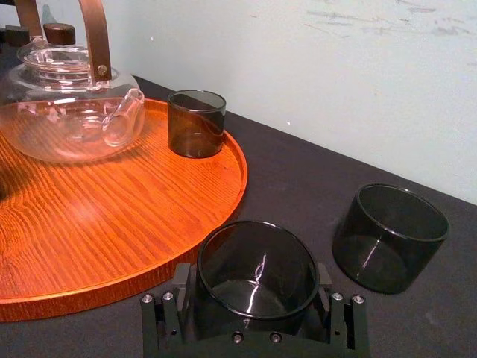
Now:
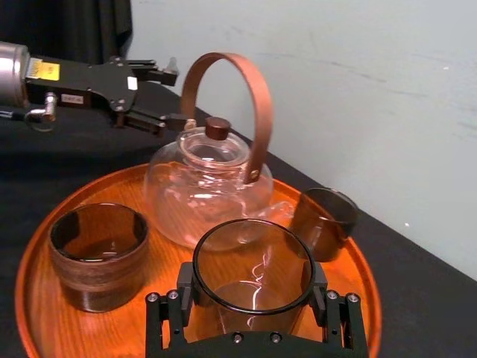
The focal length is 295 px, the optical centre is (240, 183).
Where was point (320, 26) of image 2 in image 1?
out of view
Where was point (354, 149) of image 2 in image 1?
[232, 62]
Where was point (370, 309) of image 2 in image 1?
[241, 182]
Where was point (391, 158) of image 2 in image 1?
[263, 62]
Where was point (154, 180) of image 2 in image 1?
[2, 98]
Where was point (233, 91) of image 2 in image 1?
[114, 29]
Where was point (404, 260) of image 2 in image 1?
[283, 149]
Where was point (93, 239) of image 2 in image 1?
out of view
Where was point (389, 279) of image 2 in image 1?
[267, 163]
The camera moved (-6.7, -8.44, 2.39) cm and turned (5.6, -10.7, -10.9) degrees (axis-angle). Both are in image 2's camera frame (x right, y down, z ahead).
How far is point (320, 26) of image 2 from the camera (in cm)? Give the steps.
In image 1: out of view, so can't triangulate
Depth by eye ≈ 44.4 cm
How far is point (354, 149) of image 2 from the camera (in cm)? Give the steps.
In image 1: (232, 62)
Lens distortion: small
Without the rotation = (232, 62) rotated by (-5.6, 10.7, 10.9) degrees = (307, 98)
Disparity in y = 98 − 149 = -51 px
Pixels from centre = 98 − 183 = -85 px
Depth = (focal length × move down − pixels from centre × move ahead) ÷ disparity = (295 × (-8.44) − (-85) × 2.39) ÷ (-51) = (-2489.8 − (-203.15)) ÷ (-51) = -2286.65 ÷ (-51) = 44.8 cm
